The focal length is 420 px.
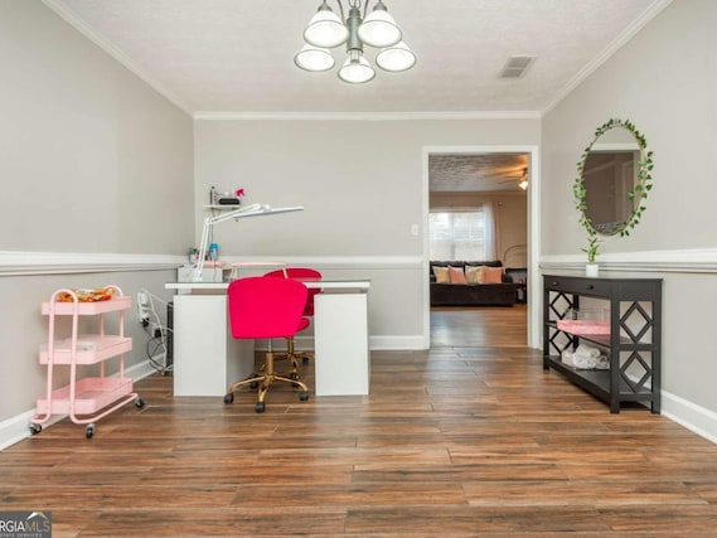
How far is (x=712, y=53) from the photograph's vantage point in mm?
1991

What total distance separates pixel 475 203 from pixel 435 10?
303 inches

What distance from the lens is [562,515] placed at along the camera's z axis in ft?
4.61

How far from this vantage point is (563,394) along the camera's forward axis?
8.89ft

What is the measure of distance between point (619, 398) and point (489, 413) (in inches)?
29.2

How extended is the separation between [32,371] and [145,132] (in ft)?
6.46

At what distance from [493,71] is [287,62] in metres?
1.59

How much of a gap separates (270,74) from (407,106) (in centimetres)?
134

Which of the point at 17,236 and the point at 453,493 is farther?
the point at 17,236

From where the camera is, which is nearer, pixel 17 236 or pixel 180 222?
pixel 17 236

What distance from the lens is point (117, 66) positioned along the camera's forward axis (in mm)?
3044

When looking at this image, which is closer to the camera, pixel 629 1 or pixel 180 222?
pixel 629 1

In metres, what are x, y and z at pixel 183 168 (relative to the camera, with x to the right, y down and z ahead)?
(-1.66, -0.96, 4.06)

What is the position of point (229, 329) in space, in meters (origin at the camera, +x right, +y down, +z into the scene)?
(-0.87, 0.41, 2.90)

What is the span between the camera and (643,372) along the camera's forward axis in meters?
2.57

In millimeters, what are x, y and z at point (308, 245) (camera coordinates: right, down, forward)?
(-512, -246, 4324)

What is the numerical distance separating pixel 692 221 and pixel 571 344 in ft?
5.29

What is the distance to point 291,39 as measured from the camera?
280 centimetres

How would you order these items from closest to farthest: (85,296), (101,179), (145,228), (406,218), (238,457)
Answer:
(238,457), (85,296), (101,179), (145,228), (406,218)

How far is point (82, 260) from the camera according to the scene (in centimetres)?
267

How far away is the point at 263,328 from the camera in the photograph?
101 inches

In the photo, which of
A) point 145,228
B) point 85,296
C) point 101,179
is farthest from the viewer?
point 145,228

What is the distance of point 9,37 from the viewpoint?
216 centimetres
